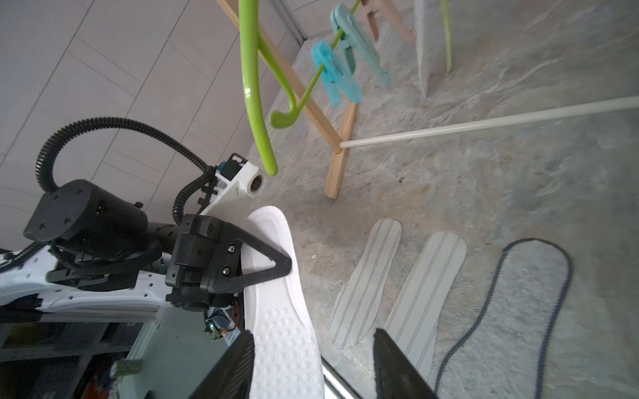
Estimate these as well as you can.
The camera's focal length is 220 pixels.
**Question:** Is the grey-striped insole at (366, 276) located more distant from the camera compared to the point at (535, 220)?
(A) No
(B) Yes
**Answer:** (B)

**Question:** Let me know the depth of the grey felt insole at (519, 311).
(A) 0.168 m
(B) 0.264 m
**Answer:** (B)

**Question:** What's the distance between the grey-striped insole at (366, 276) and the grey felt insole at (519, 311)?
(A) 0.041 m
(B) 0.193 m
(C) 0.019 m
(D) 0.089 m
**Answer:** (B)

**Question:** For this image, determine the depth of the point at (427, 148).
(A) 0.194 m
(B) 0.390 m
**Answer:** (B)

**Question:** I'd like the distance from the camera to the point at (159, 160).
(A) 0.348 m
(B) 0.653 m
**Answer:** (B)

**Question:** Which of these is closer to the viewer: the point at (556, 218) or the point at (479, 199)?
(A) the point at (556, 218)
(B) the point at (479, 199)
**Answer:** (A)

